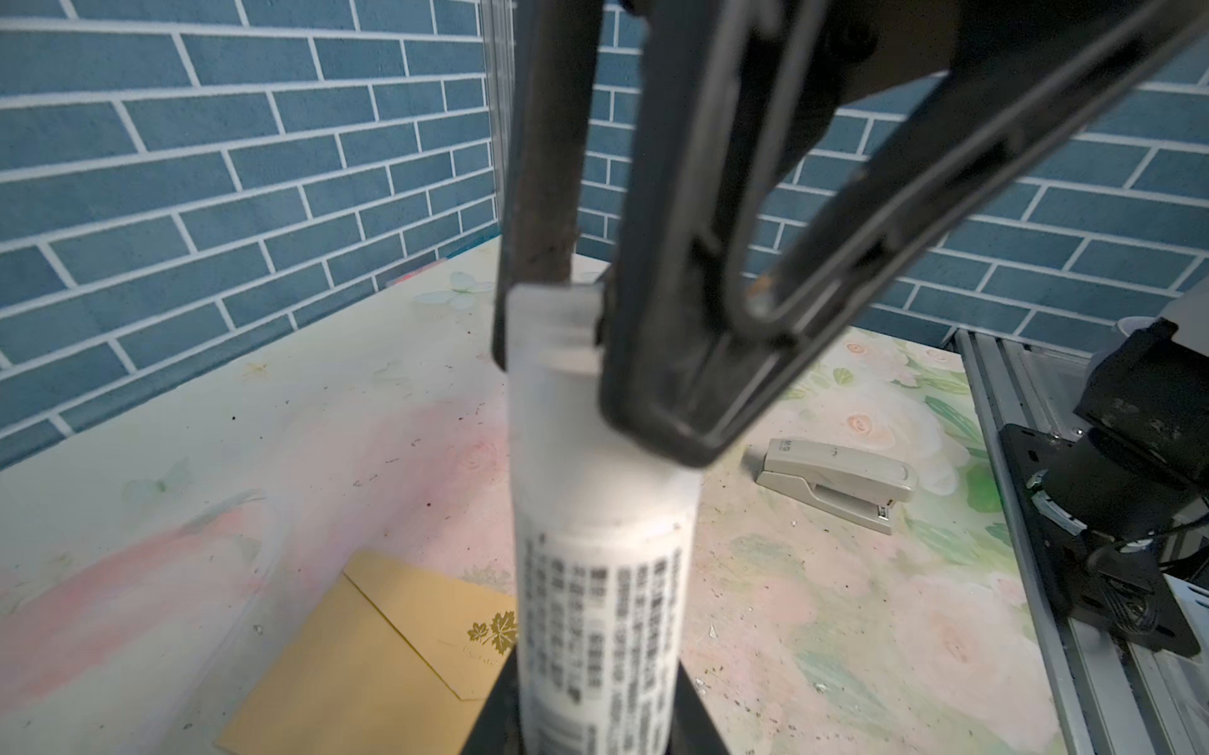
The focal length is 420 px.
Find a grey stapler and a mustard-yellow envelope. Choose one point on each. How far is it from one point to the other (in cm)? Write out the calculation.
Grey stapler: pixel (838, 480), depth ~ 32.3 cm
Mustard-yellow envelope: pixel (367, 654), depth ~ 24.7 cm
Difference across the image ~ 33.0 cm
Depth difference = 32.3 - 24.7 = 7.6 cm
Distance = sqrt(difference across the image**2 + depth difference**2) = sqrt(33.0**2 + 7.6**2) = 33.9 cm
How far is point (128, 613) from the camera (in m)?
0.259
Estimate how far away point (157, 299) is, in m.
0.411
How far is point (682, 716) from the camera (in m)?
0.064
